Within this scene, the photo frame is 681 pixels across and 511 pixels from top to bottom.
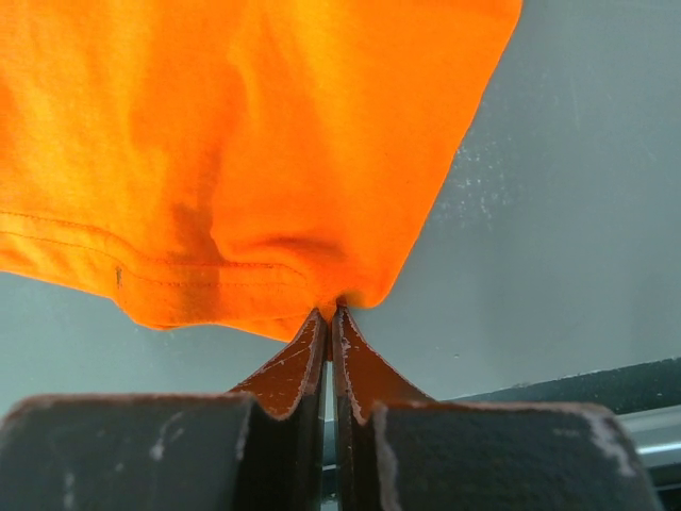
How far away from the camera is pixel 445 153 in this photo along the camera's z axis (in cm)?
13.2

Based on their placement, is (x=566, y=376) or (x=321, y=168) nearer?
(x=321, y=168)

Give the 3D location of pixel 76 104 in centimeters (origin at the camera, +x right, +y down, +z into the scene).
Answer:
(-8.3, -4.8, 12.9)

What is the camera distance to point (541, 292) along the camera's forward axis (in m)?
0.149

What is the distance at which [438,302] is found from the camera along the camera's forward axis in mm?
151

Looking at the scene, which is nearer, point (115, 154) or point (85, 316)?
point (115, 154)

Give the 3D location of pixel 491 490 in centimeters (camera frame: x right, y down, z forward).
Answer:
(1.1, 1.7, 3.0)

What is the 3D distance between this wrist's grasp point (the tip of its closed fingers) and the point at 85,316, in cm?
9.2

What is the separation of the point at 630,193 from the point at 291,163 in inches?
4.41

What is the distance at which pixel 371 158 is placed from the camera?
0.429 feet

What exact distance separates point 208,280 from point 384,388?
8.5cm

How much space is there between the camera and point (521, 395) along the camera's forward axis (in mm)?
164

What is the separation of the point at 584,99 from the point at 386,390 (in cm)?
11.1

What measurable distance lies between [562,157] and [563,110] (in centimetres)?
1.4

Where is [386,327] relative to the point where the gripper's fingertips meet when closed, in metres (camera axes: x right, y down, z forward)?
(0.021, 0.005, 0.005)

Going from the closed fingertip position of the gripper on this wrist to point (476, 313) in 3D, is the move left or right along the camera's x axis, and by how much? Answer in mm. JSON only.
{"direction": "right", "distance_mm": 53}

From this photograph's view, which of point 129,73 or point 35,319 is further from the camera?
point 35,319

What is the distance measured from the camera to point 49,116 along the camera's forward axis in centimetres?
13.1

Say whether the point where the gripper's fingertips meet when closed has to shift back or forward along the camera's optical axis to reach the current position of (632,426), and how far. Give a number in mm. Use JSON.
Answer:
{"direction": "forward", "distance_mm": 24}

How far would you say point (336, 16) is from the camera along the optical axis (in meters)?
0.116

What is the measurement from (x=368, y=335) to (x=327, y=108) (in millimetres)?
81

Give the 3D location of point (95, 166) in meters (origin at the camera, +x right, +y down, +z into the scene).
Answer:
(-0.080, -0.030, 0.135)

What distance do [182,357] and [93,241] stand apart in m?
0.053

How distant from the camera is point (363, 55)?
0.396 feet

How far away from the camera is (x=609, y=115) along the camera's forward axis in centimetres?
12.9
